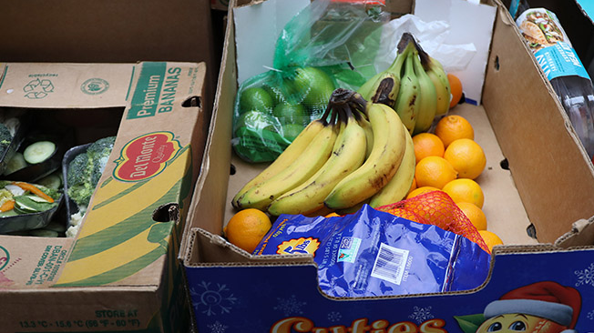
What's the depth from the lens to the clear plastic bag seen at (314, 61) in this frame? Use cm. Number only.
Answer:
112
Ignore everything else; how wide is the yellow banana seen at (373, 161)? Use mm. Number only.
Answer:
36
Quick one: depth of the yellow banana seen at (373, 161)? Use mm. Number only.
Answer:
891
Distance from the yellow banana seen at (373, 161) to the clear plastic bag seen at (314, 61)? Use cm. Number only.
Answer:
28
